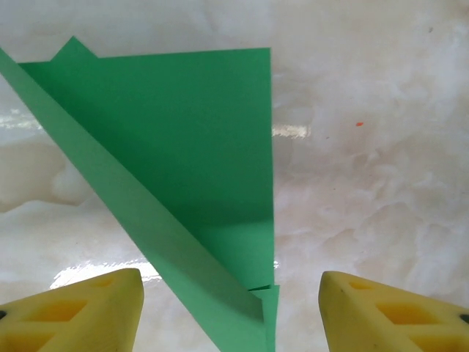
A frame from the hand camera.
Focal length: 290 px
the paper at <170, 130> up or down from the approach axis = up
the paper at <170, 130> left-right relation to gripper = left
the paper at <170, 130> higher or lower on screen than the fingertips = higher
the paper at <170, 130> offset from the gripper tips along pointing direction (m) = 0.045
